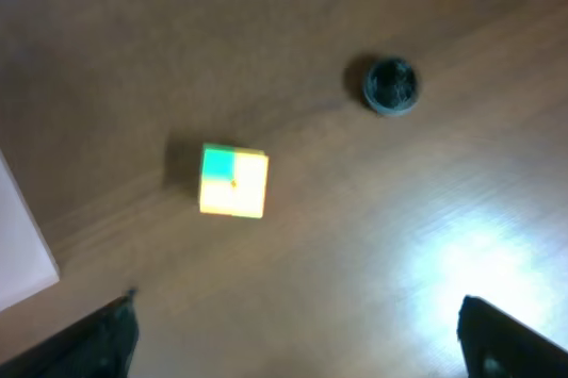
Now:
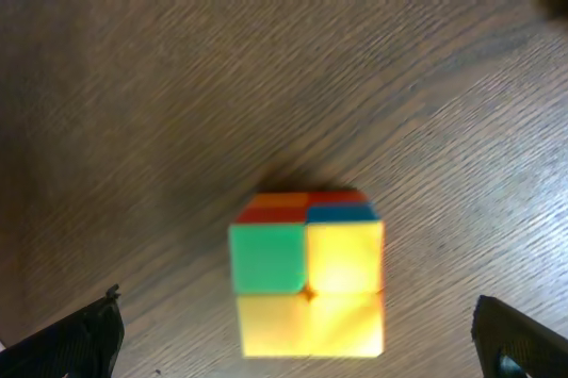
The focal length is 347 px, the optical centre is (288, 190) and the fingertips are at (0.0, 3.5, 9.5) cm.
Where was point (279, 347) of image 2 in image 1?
[218, 206]
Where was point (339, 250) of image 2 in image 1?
[249, 166]
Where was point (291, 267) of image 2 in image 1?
[228, 170]
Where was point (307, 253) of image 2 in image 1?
[235, 165]
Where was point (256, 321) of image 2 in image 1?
[209, 192]
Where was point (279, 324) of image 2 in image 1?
[219, 195]
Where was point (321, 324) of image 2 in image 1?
[237, 197]
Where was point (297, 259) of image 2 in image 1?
[231, 167]
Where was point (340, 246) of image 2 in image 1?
[250, 164]
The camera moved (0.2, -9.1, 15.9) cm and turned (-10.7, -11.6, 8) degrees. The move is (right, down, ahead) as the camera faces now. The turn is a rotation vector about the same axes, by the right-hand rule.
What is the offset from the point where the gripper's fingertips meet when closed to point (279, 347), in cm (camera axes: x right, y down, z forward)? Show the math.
Match in image 1: (218, 206)
Lens distortion: small
Corrected for the turn = (218, 206) rotated by (10.7, 11.6, -8) degrees = (287, 146)
Parallax in y = 146 − 347 = -201 px
Pixels from centre = 146 − 190 = -44 px
Depth = (focal length × move down − pixels from centre × move ahead) ÷ parallax = (347 × (-9.1) − (-44) × 15.9) ÷ (-201) = (-3157.7 − (-699.6)) ÷ (-201) = -2458.1 ÷ (-201) = 12.2 cm
Right of the camera = (x − centre x) × depth ÷ focal length = (279 − 288) × 12.2 ÷ 347 = -0.3 cm
Down from the camera = (y − centre y) × depth ÷ focal length = (347 − 190) × 12.2 ÷ 347 = 5.5 cm
Offset = (right, down, depth) − fingertips = (-0.3, 5.5, 12.2) − (0.0, 3.5, 9.5) = (-0.3, 2.0, 2.7) cm
Between the fingers? no
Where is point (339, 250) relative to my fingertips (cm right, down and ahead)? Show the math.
Match in image 1: (249, 166)
Lens distortion: small
Corrected for the turn = (249, 166) rotated by (10.7, 11.6, -8) degrees = (312, 100)
Parallax in y = 100 − 250 = -150 px
Pixels from centre = 100 − 190 = -90 px
Depth = (focal length × move down − pixels from centre × move ahead) ÷ parallax = (347 × (-9.1) − (-90) × 15.9) ÷ (-150) = (-3157.7 − (-1431)) ÷ (-150) = -1726.7 ÷ (-150) = 11.5 cm
Right of the camera = (x − centre x) × depth ÷ focal length = (339 − 288) × 11.5 ÷ 347 = 1.7 cm
Down from the camera = (y − centre y) × depth ÷ focal length = (250 − 190) × 11.5 ÷ 347 = 2.0 cm
Offset = (right, down, depth) − fingertips = (1.7, 2.0, 11.5) − (0.0, 3.5, 9.5) = (1.7, -1.5, 2.0) cm
Between the fingers? no
